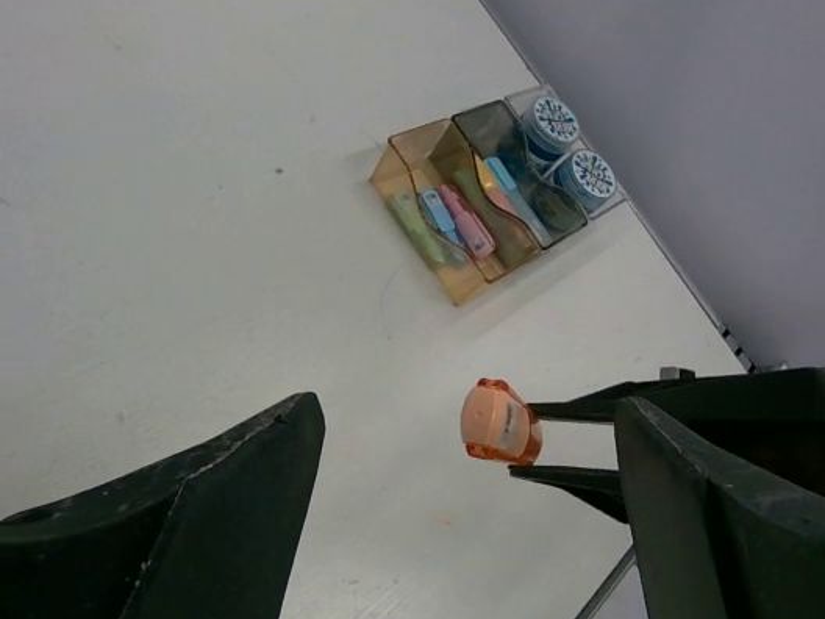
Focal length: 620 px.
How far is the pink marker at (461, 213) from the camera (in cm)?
63.5
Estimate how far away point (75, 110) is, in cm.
47.9
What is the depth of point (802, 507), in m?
0.079
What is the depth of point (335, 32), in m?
0.643
